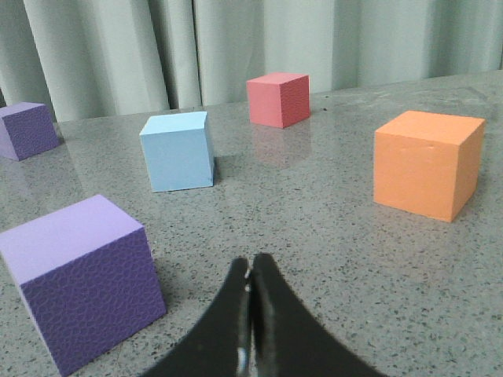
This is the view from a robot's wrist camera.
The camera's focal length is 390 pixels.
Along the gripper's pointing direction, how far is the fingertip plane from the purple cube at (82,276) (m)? 0.062 meters.
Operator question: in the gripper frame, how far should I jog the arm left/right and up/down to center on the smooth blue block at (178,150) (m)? 0.071 meters to the left, 0.031 meters down.
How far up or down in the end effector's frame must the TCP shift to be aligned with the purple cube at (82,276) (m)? 0.039 meters down.
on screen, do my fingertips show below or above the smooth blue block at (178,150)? Below.
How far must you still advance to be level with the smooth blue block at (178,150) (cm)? 25.2 centimeters.
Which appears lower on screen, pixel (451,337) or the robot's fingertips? Pixel (451,337).
